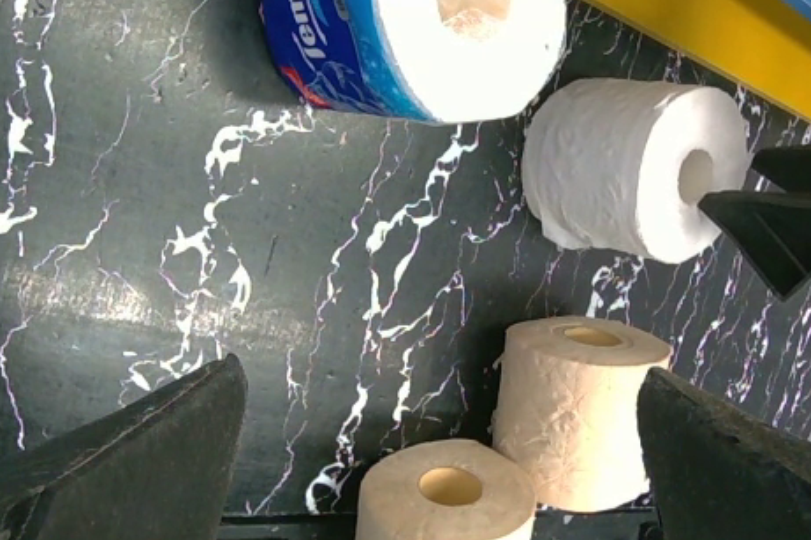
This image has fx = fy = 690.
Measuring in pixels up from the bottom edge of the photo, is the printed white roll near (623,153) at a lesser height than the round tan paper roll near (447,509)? No
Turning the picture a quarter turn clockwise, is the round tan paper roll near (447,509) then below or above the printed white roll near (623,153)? Above
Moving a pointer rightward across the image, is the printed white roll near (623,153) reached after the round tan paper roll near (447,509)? Yes
